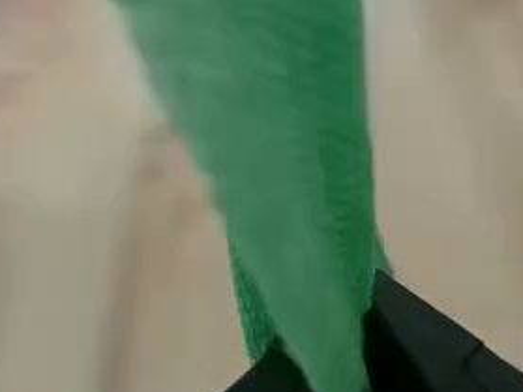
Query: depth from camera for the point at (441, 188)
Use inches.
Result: I'd say 9.7 in.
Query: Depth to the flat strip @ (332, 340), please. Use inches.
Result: Its depth is about 2.9 in.
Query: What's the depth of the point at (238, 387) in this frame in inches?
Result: About 2.5 in.
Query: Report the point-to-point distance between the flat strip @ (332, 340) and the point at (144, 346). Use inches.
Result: I get 5.6 in.
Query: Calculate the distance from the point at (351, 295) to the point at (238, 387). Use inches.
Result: About 1.0 in, straight-line.
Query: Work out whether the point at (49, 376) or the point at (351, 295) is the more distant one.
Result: The point at (49, 376).
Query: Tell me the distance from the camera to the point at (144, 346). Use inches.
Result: I'd say 8.1 in.
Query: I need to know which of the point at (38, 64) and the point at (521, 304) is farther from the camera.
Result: Probably the point at (38, 64).
